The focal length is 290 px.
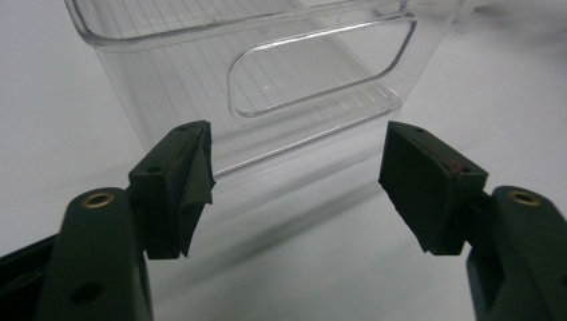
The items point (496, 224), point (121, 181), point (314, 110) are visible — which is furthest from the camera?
point (314, 110)

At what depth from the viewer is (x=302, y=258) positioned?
4.92 inches

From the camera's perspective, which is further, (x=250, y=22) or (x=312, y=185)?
(x=312, y=185)

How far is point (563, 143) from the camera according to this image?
0.186 meters

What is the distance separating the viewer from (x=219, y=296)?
4.44 inches

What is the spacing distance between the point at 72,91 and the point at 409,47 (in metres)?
0.183

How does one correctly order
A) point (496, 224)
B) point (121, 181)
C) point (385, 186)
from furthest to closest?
point (121, 181)
point (385, 186)
point (496, 224)

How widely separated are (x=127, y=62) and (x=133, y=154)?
0.260ft

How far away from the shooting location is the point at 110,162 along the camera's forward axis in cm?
14.0

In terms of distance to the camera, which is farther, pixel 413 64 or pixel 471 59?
pixel 471 59

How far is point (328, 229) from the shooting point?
0.134 m

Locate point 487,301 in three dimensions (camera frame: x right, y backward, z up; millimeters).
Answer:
(46, -64, -31)

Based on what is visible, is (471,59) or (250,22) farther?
(471,59)

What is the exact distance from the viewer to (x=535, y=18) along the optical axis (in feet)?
0.946

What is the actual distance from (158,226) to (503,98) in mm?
240

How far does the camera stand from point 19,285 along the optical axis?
0.060 metres

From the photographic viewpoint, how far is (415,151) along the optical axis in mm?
86

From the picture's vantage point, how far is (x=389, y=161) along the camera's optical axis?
99 millimetres

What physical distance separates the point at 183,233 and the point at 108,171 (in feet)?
0.260

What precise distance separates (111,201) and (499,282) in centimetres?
9.2

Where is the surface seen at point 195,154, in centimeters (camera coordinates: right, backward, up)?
(-2.7, -9.1, 0.2)

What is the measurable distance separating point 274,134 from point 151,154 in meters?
0.088

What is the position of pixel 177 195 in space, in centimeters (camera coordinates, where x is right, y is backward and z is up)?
(-2.9, -7.9, -1.0)
